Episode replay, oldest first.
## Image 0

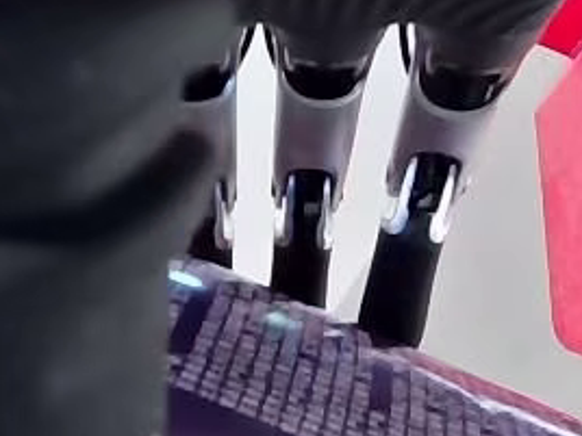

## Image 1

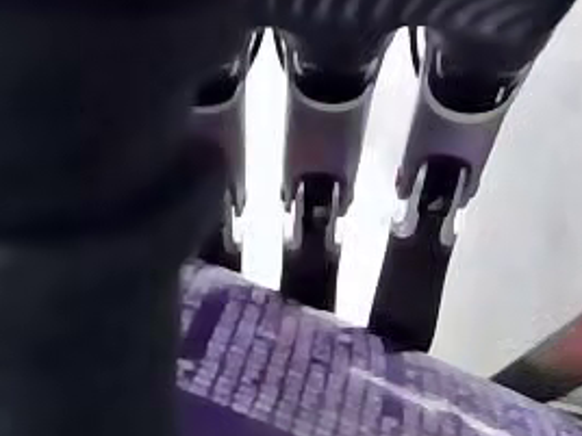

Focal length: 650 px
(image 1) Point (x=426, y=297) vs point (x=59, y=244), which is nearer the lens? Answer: point (x=59, y=244)
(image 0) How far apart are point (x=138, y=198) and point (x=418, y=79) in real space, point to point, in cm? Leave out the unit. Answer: 8.3
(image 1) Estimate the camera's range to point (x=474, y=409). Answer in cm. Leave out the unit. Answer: 11.3
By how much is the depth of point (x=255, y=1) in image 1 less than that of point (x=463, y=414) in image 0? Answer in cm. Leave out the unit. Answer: 3.5
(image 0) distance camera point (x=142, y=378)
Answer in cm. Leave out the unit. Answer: 6.0
